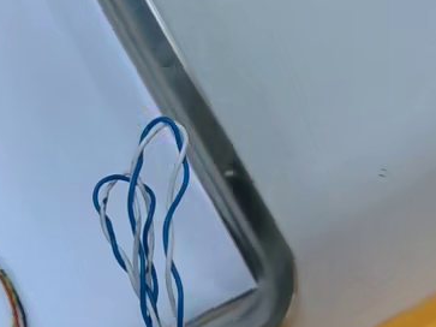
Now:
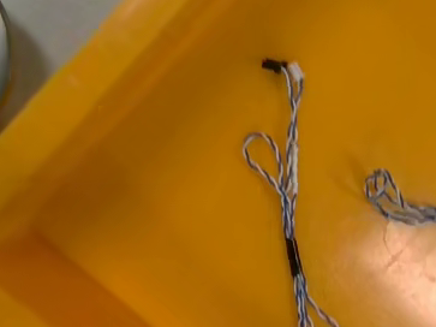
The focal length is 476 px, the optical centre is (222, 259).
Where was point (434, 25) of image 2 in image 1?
out of view
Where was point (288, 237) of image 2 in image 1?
out of view
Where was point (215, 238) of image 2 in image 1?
out of view
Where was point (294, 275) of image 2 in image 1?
out of view
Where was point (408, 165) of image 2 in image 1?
out of view
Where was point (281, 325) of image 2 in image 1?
out of view
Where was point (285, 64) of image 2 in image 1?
out of view
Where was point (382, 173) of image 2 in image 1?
out of view
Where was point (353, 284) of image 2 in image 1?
out of view
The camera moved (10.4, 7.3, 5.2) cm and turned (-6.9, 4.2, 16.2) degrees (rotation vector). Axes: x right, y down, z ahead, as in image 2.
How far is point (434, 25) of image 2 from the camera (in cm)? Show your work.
Same point in image 1: out of view, so can't triangulate
Depth by eye ≈ 23.3 cm
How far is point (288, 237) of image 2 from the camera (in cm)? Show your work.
Same point in image 1: out of view, so can't triangulate
Depth by eye ≈ 24.7 cm
